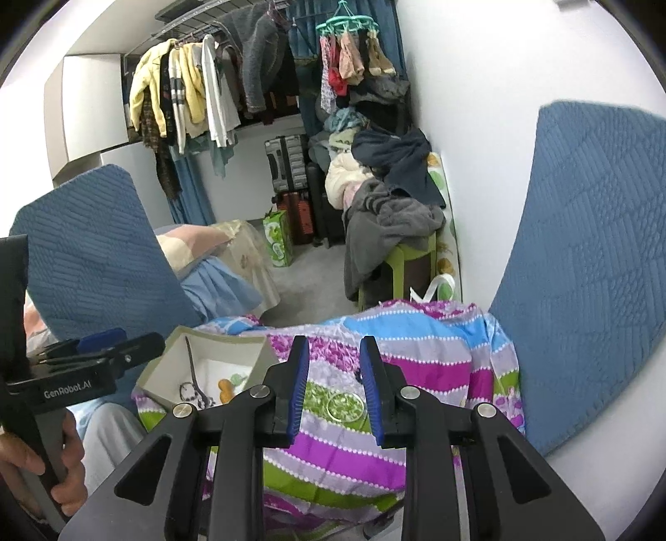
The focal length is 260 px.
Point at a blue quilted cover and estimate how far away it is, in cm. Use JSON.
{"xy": [140, 291], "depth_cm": 45.3}
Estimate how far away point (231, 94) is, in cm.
129.1
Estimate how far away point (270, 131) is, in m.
1.997
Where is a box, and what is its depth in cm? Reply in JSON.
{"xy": [276, 222], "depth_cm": 157.5}
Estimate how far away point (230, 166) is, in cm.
223.9
